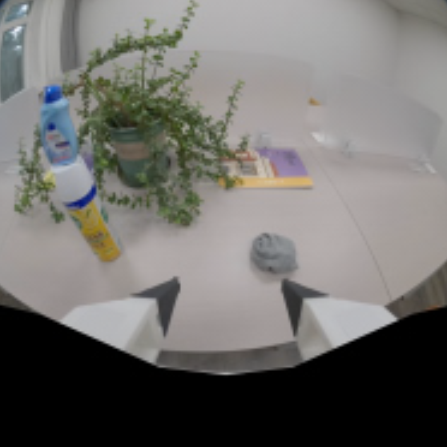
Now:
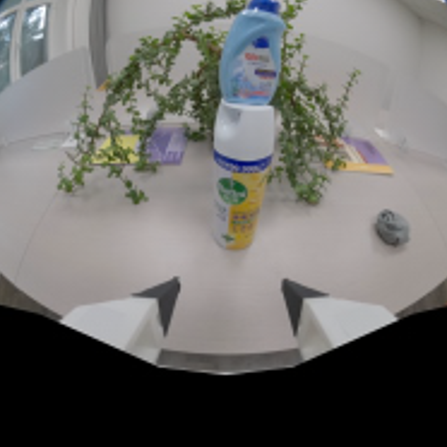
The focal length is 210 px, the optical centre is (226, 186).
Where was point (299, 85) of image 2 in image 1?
[173, 111]
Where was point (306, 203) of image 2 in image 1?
[177, 224]
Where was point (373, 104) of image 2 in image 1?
[297, 110]
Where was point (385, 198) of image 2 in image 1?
[286, 216]
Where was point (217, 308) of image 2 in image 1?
[85, 301]
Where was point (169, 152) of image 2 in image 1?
hidden
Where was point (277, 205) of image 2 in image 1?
[151, 226]
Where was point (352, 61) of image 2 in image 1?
[262, 68]
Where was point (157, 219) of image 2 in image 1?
[66, 235]
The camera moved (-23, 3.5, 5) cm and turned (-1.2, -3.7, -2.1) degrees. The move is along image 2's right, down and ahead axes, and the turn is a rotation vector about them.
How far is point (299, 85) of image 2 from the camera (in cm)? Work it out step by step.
Match in image 1: (173, 111)
Lens distortion: too large to triangulate
Estimated depth ≈ 38.0 cm
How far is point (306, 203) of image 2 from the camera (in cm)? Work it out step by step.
Match in image 1: (177, 224)
Lens distortion: too large to triangulate
Estimated depth ≈ 39.0 cm
